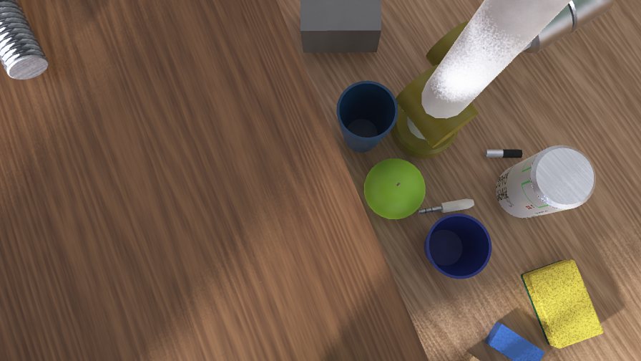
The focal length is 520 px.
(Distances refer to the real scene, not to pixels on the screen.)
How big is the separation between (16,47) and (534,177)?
47.0cm

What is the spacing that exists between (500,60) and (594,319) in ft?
1.162

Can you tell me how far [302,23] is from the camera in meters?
0.617

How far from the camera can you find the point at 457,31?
571 mm

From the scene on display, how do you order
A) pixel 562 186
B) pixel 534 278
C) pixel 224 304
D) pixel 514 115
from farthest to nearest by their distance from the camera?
pixel 514 115 → pixel 534 278 → pixel 562 186 → pixel 224 304

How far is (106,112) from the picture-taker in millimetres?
216

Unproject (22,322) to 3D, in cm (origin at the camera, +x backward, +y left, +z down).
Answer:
(-20.4, 11.7, 5.6)

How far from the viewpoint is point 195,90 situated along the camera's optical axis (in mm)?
217

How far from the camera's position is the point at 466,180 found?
651 mm

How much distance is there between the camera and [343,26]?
24.22 inches

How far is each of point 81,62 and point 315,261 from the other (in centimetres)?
12.9

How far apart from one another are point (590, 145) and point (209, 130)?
585mm

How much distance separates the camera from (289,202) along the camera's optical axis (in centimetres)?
20.9

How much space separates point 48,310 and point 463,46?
355 millimetres

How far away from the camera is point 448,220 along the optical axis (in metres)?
0.584

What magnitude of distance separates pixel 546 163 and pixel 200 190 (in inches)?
16.65

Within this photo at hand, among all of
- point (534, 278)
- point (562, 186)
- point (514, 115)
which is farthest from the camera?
point (514, 115)

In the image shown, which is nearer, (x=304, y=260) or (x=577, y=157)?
(x=304, y=260)

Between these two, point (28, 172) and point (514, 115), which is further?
point (514, 115)

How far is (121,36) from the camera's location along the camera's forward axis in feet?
0.725

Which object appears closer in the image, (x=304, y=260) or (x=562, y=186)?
(x=304, y=260)

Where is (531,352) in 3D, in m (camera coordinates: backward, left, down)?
(-0.598, -0.242, 0.197)

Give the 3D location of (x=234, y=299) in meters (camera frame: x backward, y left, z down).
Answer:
(-0.203, 0.034, 0.046)
